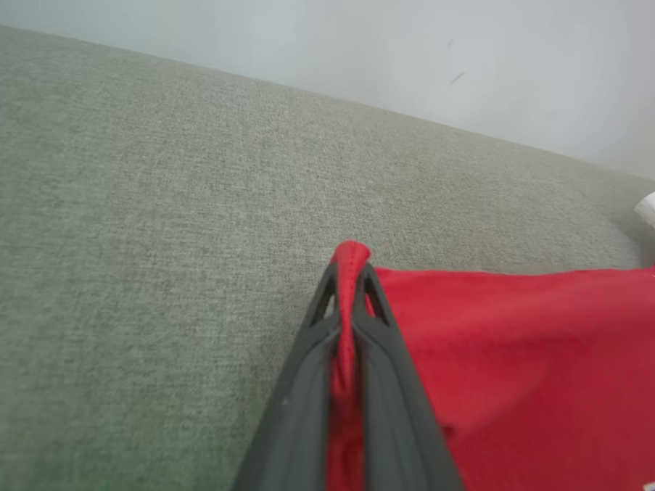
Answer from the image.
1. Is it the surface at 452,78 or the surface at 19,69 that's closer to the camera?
The surface at 19,69
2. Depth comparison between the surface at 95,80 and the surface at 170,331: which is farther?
The surface at 95,80
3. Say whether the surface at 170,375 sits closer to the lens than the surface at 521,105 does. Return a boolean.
True
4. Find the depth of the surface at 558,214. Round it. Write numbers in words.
Nine inches
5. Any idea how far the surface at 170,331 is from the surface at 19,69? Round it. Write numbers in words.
Seven inches
